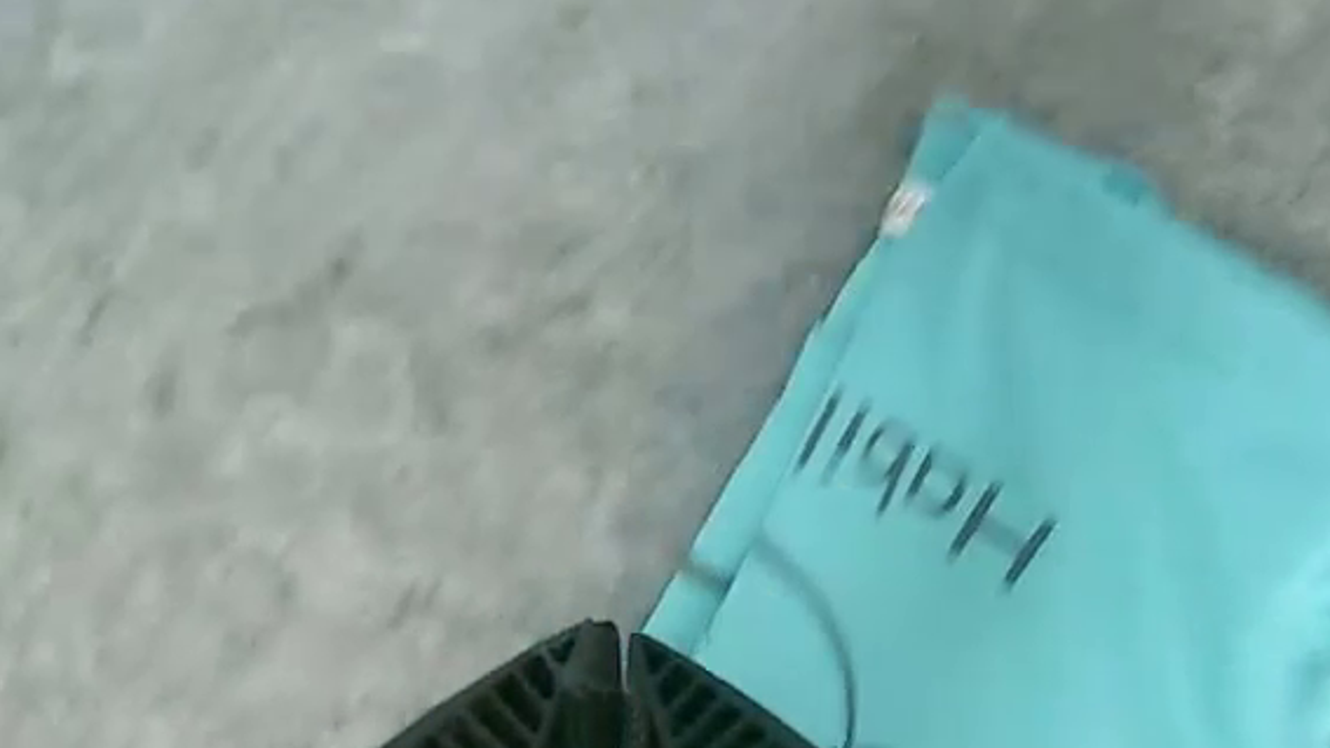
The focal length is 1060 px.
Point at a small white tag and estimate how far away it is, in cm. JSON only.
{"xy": [911, 195], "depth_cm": 21.8}
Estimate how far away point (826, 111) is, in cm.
22.6
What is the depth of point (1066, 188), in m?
0.215
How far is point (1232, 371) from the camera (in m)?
0.219
